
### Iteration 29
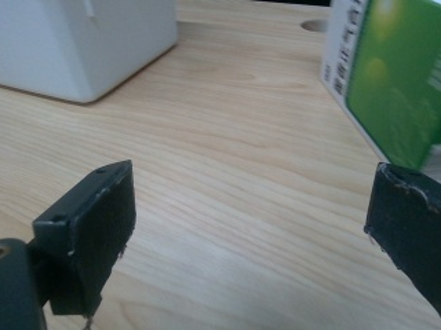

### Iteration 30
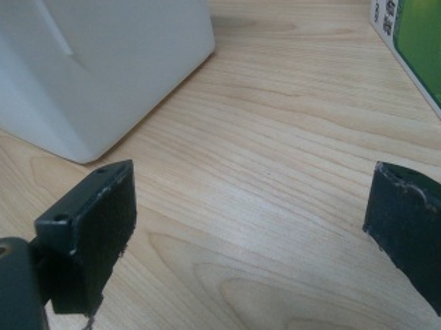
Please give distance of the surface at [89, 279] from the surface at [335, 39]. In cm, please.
I get 24.8 cm.
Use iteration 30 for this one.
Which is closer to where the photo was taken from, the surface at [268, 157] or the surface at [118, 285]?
The surface at [118, 285], it seems.
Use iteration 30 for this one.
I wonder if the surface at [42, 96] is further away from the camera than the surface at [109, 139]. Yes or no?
no
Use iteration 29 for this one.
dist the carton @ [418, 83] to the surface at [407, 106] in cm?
They're about 1.4 cm apart.
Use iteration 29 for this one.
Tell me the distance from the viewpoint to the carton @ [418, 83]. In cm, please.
The depth is 14.9 cm.
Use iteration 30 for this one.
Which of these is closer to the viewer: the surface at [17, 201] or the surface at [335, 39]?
It's the surface at [17, 201].
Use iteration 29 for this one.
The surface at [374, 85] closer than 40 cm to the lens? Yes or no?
yes
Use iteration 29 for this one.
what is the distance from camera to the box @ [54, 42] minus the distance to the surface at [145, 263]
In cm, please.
It's 7.1 cm deeper.
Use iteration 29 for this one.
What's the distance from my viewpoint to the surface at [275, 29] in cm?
About 37.8 cm from the camera.
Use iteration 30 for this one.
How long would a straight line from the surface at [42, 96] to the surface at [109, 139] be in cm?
Straight line: 4.9 cm.
